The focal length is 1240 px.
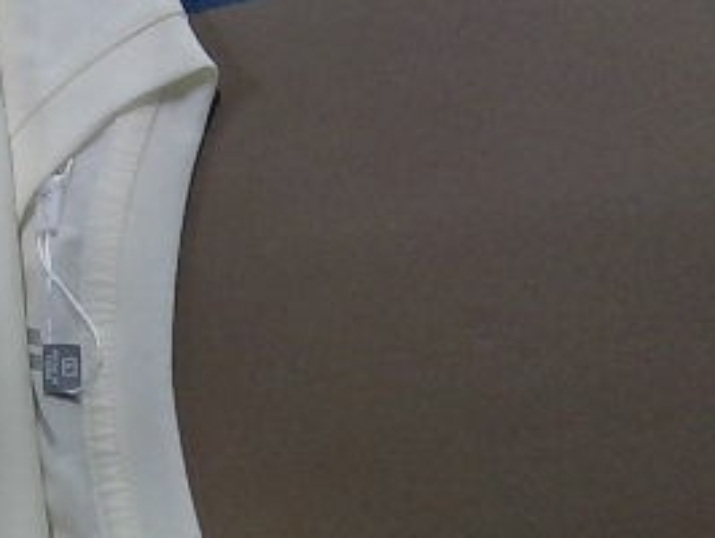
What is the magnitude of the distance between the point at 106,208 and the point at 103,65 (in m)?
0.043

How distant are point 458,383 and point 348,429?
31mm

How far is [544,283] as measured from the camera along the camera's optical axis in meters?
0.330

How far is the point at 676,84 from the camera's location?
0.332m

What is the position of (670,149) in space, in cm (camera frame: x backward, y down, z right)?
(-32.9, -2.9, 7.7)

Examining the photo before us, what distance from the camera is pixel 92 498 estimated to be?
13.47 inches

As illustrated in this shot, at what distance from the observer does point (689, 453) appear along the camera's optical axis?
313mm

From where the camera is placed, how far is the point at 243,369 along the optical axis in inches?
13.50

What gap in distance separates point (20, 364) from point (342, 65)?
0.410ft

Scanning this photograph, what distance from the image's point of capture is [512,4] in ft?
1.137

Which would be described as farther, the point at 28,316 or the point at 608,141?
the point at 28,316

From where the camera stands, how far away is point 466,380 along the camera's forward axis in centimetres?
32.9

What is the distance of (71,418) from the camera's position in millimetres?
348

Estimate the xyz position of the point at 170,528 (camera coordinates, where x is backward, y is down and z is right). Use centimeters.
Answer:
(-33.7, 7.2, -5.1)

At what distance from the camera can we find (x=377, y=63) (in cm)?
35.2

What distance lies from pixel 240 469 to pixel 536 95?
12.6cm

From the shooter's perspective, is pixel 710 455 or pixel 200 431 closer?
pixel 710 455

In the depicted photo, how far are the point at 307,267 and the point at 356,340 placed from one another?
2.5cm

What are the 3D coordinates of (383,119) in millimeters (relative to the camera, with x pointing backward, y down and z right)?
(-348, -40, 6)

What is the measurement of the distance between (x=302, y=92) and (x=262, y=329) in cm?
6.7

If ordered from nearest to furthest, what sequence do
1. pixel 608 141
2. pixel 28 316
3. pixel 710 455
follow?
pixel 710 455 → pixel 608 141 → pixel 28 316

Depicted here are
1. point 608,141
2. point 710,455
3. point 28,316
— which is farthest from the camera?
point 28,316

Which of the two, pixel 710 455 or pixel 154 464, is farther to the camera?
pixel 154 464
